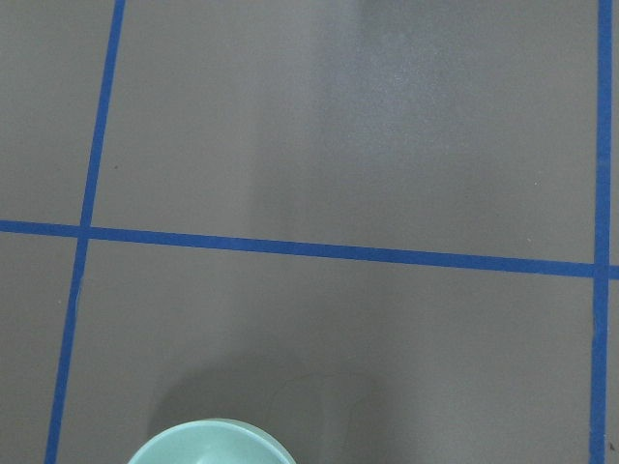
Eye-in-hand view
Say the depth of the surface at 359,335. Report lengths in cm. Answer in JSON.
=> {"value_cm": 33.5}
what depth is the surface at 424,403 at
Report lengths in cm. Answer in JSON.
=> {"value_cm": 32.4}
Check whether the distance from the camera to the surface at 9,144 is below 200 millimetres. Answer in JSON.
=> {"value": false}
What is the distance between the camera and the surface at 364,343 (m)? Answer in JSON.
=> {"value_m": 0.334}
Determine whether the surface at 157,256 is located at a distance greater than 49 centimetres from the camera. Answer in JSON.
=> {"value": false}
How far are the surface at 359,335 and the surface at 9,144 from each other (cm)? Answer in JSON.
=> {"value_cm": 34.6}
